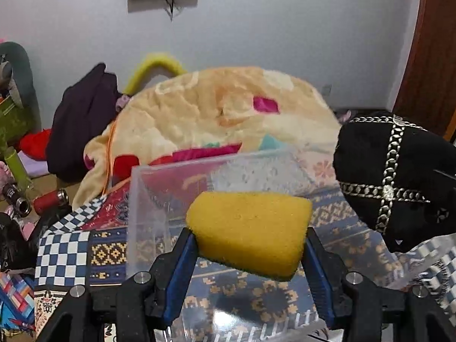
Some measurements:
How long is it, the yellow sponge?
Roughly 5.9 cm at its longest.
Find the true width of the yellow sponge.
Somewhere near 4.0 cm.
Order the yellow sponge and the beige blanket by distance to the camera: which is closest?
I'd say the yellow sponge.
